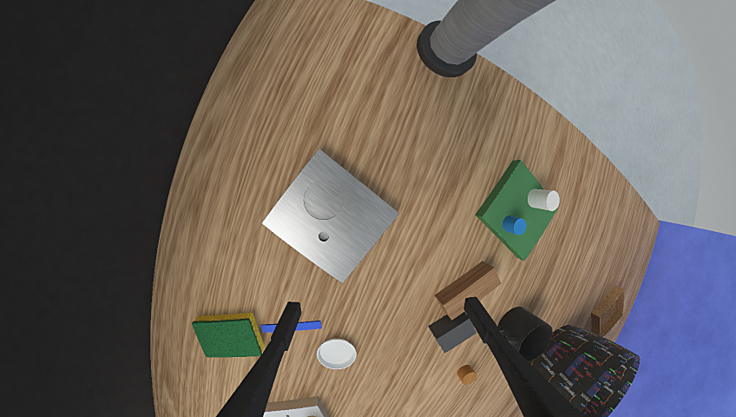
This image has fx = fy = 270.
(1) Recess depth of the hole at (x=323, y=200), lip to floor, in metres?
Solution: Approx. 0.004 meters
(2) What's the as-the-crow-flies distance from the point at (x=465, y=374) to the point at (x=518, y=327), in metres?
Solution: Approx. 0.125 meters
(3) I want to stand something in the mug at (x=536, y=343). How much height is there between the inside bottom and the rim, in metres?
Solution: Approx. 0.069 meters
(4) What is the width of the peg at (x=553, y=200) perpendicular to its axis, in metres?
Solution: Approx. 0.029 meters
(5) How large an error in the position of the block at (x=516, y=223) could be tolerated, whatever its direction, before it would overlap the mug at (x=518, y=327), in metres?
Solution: Approx. 0.096 meters
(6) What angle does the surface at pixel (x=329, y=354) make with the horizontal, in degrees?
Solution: Approx. 0 degrees
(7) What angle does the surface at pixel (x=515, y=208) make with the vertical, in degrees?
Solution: Approx. 90 degrees
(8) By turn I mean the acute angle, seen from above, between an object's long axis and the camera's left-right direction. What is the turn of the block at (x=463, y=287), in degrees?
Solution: Approx. 32 degrees
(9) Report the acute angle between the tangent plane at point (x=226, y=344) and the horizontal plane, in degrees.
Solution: Approx. 0 degrees
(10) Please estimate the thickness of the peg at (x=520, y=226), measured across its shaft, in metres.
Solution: Approx. 0.024 meters
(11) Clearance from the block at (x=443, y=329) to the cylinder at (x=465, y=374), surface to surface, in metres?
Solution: Approx. 0.094 meters
